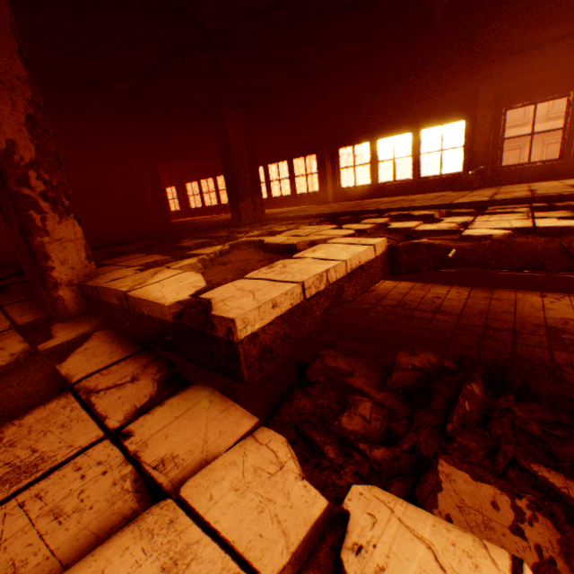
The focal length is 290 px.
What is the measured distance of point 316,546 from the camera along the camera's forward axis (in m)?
1.02

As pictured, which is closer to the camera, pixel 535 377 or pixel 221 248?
pixel 221 248

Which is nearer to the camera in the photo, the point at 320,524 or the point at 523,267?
the point at 320,524

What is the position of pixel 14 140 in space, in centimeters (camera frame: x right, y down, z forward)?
(-203, -110, 214)

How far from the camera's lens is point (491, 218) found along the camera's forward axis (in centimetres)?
346

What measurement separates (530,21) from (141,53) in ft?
19.8

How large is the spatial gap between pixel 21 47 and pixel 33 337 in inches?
86.9

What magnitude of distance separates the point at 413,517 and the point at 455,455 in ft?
7.63

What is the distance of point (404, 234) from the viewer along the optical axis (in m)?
3.41

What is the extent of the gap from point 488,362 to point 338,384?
207 centimetres

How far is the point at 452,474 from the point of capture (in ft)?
8.07

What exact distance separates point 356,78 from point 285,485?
731 cm

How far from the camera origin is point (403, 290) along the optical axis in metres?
9.69

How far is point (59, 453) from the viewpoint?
54.2 inches

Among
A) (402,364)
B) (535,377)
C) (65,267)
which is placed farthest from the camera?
(535,377)

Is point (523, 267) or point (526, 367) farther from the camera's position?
point (526, 367)

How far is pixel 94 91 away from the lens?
512 centimetres

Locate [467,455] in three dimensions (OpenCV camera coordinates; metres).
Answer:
(1.78, 1.66, 2.83)

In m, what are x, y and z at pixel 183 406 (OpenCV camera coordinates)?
(-0.60, 0.69, 1.65)

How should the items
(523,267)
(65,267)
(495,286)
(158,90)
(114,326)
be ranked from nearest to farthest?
(114,326) → (65,267) → (523,267) → (158,90) → (495,286)

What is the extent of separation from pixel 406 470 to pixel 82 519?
2.96 metres

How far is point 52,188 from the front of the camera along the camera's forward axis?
2342mm

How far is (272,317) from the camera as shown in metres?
1.50
